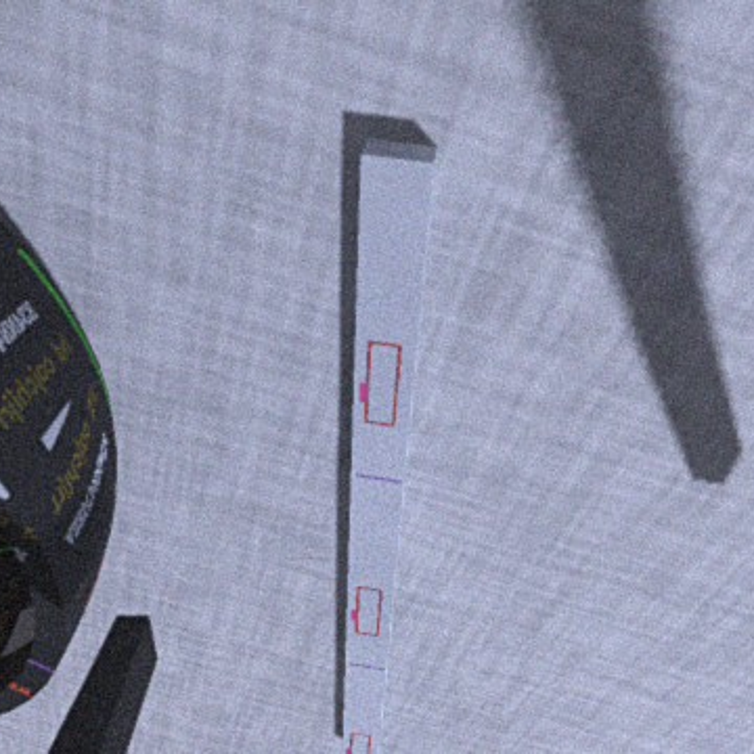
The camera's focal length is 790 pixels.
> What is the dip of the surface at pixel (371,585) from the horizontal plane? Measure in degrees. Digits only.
0
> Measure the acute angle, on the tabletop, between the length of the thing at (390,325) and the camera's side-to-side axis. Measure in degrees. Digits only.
88
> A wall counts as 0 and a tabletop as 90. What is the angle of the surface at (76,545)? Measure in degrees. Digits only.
2
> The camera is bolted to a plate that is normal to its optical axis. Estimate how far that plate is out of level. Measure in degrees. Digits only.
41
